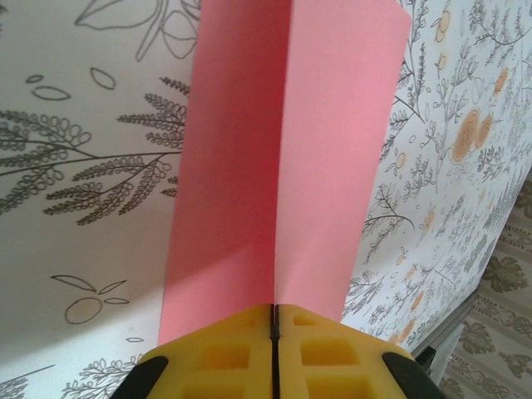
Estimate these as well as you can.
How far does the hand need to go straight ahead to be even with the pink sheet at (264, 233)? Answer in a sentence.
In the pointing direction, the distance still to close between the jaws and the pink sheet at (264, 233) is 3.1cm.
